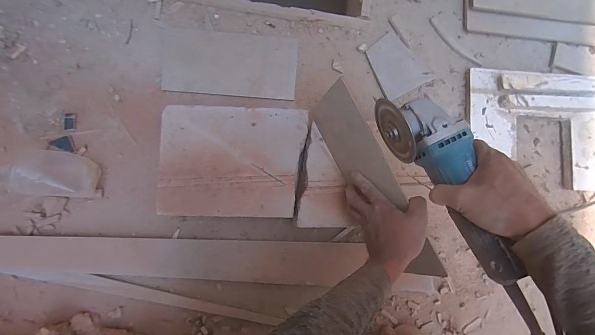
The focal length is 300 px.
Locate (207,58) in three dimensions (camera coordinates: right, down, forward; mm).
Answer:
(-187, -224, 625)

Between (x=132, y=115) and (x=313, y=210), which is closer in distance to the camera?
(x=313, y=210)

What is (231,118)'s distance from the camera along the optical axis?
1.806ft

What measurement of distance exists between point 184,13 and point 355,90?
402mm

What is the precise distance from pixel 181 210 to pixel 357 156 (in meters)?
0.316

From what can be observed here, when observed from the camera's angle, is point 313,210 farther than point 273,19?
No

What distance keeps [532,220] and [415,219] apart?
12.9 cm

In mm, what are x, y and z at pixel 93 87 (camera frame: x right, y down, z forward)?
(-411, -161, 609)

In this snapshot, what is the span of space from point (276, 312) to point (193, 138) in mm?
355

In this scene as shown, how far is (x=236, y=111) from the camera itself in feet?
1.812

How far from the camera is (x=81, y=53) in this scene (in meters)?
0.620

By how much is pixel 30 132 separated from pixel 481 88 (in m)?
0.918

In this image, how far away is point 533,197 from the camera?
302 mm

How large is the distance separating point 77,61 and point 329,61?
519 mm

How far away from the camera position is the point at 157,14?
2.087 ft

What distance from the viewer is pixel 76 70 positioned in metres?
0.615

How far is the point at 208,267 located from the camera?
0.585 metres

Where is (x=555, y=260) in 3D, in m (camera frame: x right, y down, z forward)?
(0.236, 0.085, 0.278)

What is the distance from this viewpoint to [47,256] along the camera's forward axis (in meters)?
0.559

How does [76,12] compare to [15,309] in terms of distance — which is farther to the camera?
[76,12]

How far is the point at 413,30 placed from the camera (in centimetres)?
67.1
